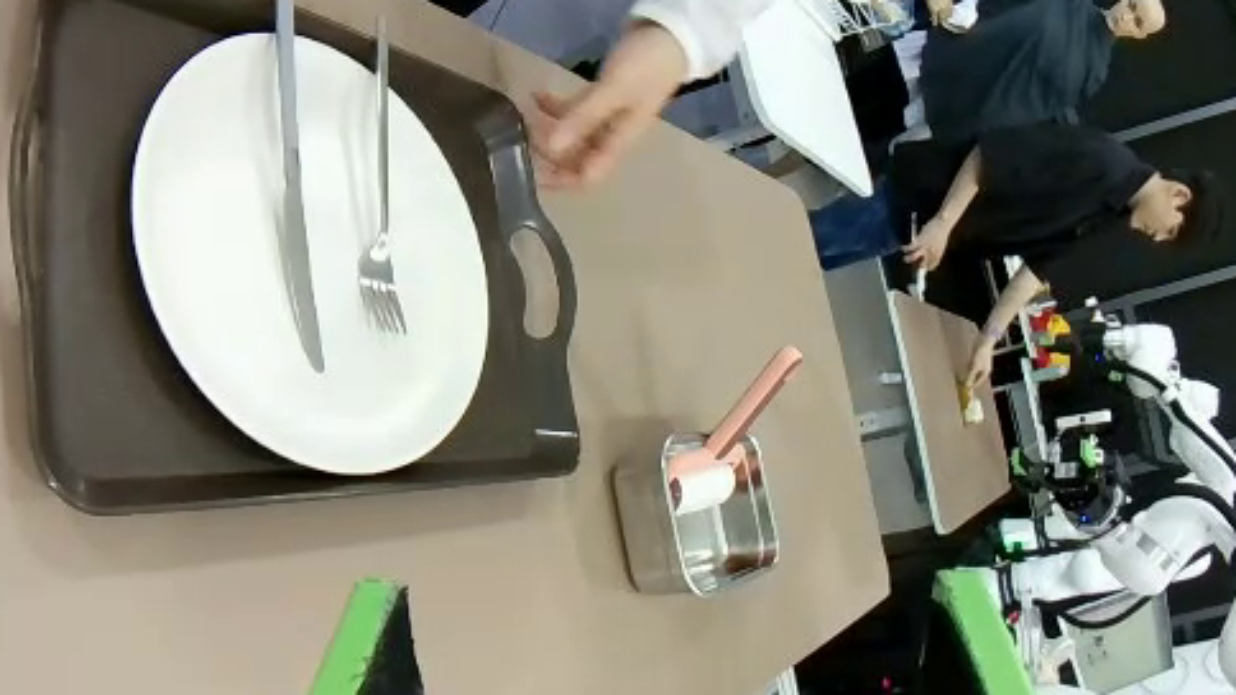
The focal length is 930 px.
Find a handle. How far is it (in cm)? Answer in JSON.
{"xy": [790, 358], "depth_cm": 72.5}
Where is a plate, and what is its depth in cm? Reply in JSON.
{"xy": [391, 392], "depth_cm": 51.1}
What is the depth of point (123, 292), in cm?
38.8
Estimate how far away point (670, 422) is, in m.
0.82
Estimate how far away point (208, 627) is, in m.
0.39
